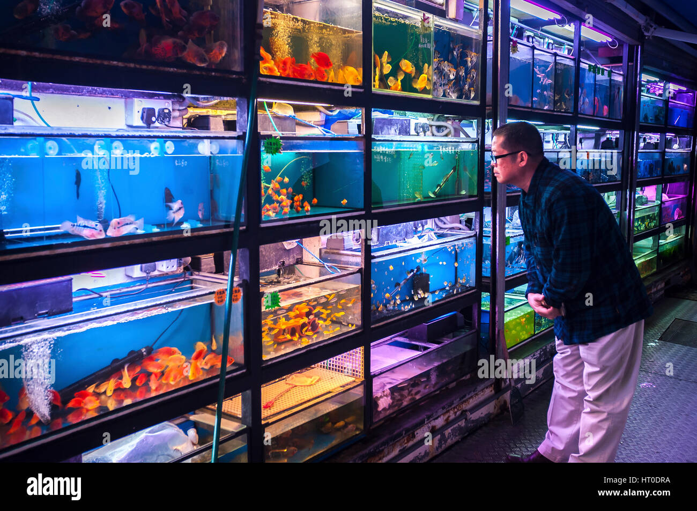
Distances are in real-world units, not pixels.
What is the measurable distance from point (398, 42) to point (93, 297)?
211cm

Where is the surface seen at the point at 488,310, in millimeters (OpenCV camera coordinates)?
(1021, 398, 4375)

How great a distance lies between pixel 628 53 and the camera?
629 centimetres

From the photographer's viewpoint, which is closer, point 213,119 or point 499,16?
point 213,119

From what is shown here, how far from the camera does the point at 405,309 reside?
362cm

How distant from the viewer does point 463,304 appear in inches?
160

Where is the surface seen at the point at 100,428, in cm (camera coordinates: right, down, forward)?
(-85, 59, 205)

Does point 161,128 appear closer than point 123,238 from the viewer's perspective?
No

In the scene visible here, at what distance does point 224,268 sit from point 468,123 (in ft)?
7.52

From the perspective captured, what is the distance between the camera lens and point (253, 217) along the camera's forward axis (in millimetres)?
2516

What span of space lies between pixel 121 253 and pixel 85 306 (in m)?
0.40

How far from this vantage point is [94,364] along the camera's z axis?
212cm

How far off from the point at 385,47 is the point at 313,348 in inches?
65.8

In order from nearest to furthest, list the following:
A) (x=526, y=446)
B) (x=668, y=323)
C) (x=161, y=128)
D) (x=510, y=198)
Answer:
1. (x=161, y=128)
2. (x=526, y=446)
3. (x=510, y=198)
4. (x=668, y=323)

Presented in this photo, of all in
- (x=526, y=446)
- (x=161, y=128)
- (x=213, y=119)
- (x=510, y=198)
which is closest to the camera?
(x=161, y=128)

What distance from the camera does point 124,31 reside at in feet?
6.75

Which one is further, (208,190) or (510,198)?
(510,198)

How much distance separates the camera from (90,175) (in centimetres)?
205

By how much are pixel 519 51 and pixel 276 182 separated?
8.05 ft

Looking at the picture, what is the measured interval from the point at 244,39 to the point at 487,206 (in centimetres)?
237

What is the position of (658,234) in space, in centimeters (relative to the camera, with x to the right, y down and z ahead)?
(407, -28, 791)

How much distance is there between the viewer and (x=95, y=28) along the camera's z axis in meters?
1.98

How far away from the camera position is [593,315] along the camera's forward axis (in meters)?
2.88
